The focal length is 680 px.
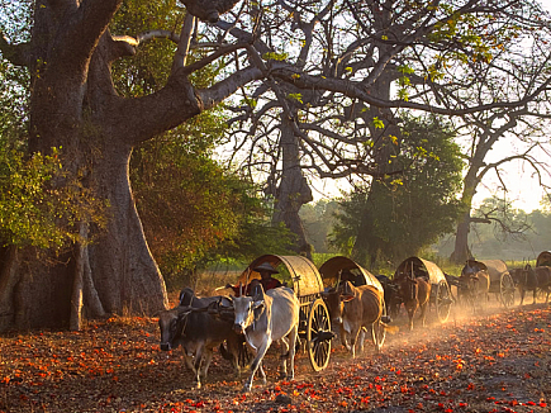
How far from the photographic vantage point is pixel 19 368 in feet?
38.5

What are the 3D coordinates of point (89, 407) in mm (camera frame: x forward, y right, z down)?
(9217, -2552, 2767)

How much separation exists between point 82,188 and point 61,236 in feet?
4.65

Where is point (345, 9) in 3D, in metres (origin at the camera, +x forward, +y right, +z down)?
(14.11, 1.45, -4.04)

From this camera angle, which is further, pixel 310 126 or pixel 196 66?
pixel 310 126

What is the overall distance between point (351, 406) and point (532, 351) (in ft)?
17.4

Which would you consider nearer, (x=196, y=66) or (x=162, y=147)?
(x=196, y=66)

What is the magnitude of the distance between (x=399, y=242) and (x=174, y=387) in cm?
2739

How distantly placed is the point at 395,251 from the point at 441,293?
719 inches

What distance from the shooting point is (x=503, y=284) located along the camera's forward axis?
79.5 feet

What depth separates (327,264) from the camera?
1462 cm

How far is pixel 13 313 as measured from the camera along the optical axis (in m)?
16.2

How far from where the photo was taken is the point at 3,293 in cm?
1619

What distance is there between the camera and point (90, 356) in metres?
12.9

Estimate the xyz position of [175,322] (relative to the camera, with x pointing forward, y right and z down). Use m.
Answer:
(9.43, -1.40, 1.63)

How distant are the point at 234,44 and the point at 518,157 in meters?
17.3

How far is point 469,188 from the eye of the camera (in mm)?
40954

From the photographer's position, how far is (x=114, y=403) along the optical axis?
30.9ft

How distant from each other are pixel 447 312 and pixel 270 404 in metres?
12.1

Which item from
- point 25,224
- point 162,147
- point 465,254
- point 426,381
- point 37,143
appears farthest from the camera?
point 465,254

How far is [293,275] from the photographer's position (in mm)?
11162

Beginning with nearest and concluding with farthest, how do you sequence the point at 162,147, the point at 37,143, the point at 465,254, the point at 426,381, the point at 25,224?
the point at 426,381 < the point at 25,224 < the point at 37,143 < the point at 162,147 < the point at 465,254

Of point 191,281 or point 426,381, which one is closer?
point 426,381
